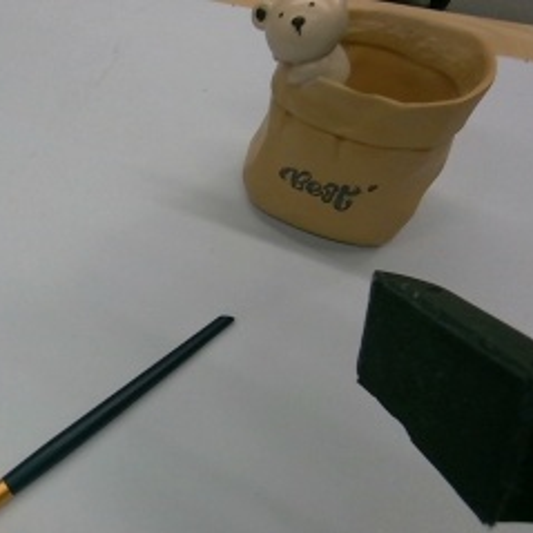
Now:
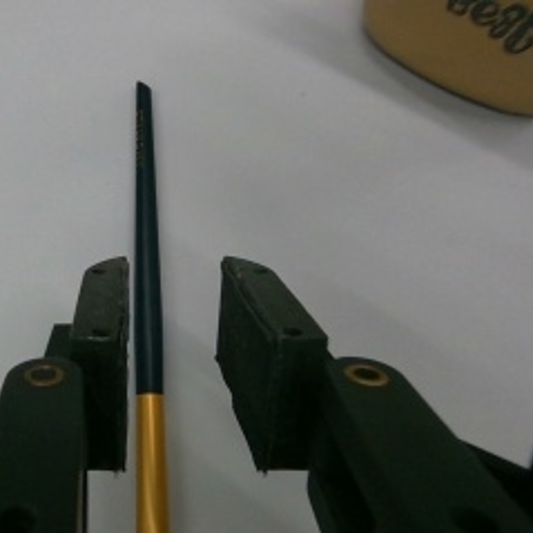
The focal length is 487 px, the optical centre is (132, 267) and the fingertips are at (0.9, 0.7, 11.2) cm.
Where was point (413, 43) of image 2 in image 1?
[280, 206]
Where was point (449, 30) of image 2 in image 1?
[298, 199]
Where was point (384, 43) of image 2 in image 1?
[263, 206]
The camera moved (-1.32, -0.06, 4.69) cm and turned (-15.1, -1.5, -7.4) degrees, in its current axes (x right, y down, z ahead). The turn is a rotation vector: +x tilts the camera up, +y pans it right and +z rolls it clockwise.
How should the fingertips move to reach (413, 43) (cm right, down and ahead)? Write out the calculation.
Match in image 1: (280, 206)
Lens distortion: small
With the camera's turn undone = (280, 206) rotated by (15.1, 1.5, 7.4) degrees = (320, 90)
Parallax in x = 320 - 413 = -93 px
Pixels from centre = 320 - 132 = 188 px
Depth = (focal length * move right - pixels from centre * move ahead) / parallax = (487 * (-1.32) - 188 * 4.69) / (-93) = (-642.84 - 881.72) / (-93) = -1524.56 / (-93) = 16.4 cm
Right of the camera = (x - centre x) * depth / focal length = (413 - 132) * 16.4 / 487 = 9.5 cm
Down from the camera = (y - centre y) * depth / focal length = (43 - 267) * 16.4 / 487 = -7.5 cm
Offset = (right, down, depth) - fingertips = (9.5, -7.5, 16.4) - (0.9, 0.7, 11.2) = (8.6, -8.2, 5.2) cm
If I closed now, would that point be between the fingertips? no
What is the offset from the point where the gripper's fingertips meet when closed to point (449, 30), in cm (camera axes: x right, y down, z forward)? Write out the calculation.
Match in image 1: (298, 199)
Lens distortion: small
With the camera's turn undone = (298, 199) rotated by (15.1, 1.5, 7.4) degrees = (341, 84)
Parallax in x = 341 - 449 = -108 px
Pixels from centre = 341 - 132 = 209 px
Depth = (focal length * move right - pixels from centre * move ahead) / parallax = (487 * (-1.32) - 209 * 4.69) / (-108) = (-642.84 - 980.21) / (-108) = -1623.05 / (-108) = 15.0 cm
Right of the camera ~ 9.9 cm
Down from the camera ~ -7.4 cm
Offset = (right, down, depth) - fingertips = (9.9, -7.4, 15.0) - (0.9, 0.7, 11.2) = (9.0, -8.1, 3.8) cm
If I closed now, would that point be between the fingertips? no
